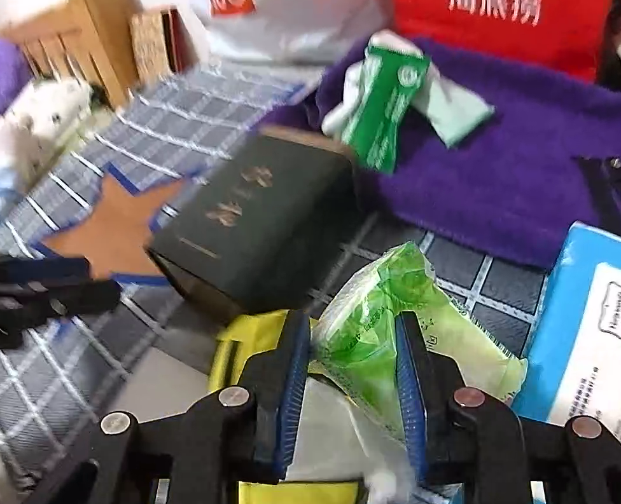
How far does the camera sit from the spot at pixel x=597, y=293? 14.5 centimeters
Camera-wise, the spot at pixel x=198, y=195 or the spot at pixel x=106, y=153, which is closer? the spot at pixel x=198, y=195
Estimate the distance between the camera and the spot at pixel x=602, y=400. 11.8 centimeters
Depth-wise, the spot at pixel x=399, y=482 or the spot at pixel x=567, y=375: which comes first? the spot at pixel x=567, y=375
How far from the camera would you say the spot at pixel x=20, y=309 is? 12.9 centimeters
